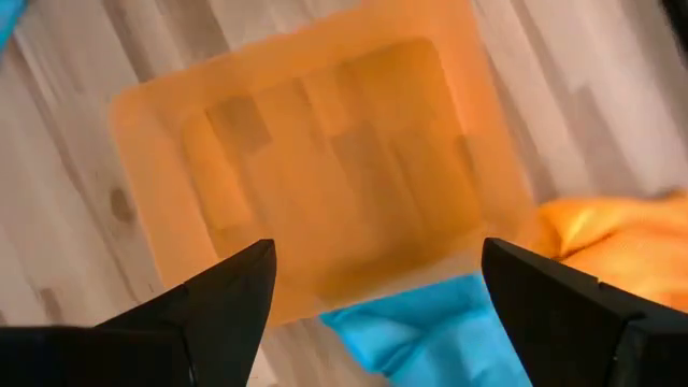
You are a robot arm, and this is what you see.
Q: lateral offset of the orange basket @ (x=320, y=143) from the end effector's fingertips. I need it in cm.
left 3.6
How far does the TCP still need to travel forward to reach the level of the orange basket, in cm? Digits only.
19.5
